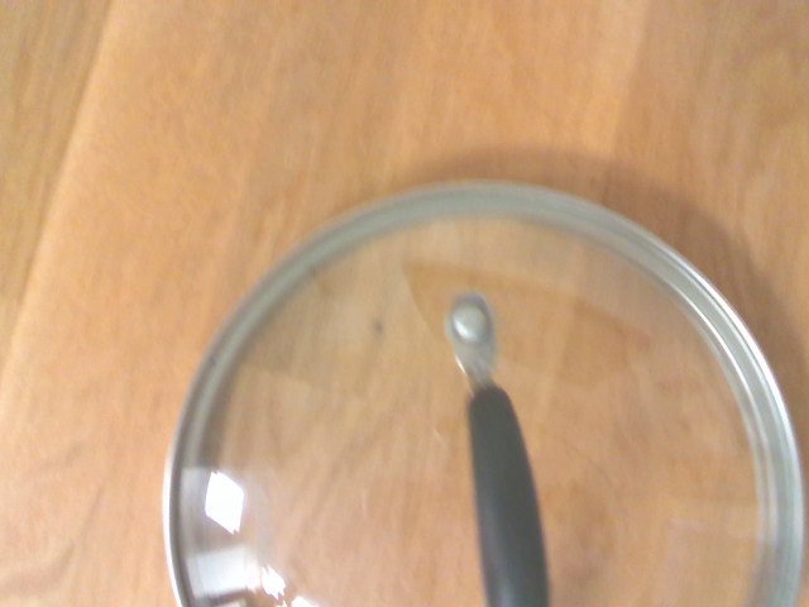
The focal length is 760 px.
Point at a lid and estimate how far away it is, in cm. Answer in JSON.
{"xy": [324, 483], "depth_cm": 22.5}
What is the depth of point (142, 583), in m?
0.224
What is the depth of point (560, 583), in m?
0.223
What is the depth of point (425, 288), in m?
0.229
